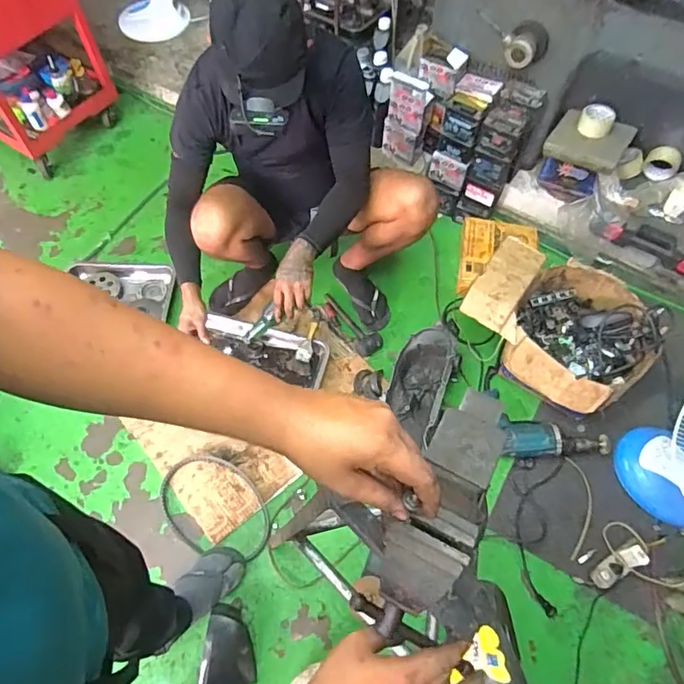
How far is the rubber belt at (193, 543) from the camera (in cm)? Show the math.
Opposite edges: (162, 508), (266, 508)
Actual span ≈ 26.1 cm
Span in pixels = 266 - 162 = 104 px
Focal length ≈ 510 px
Distance from the camera = focal length * actual span / span in pixels = 510 * 26.1 / 104 = 128.0 cm
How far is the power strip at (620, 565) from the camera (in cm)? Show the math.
Opposite edges: (591, 581), (646, 549)
Actual span ≈ 14.9 cm
Span in pixels = sqrt((646 - 591)^2 + (581 - 549)^2) = 64 px
Distance from the camera = focal length * actual span / span in pixels = 510 * 14.9 / 64 = 118.7 cm
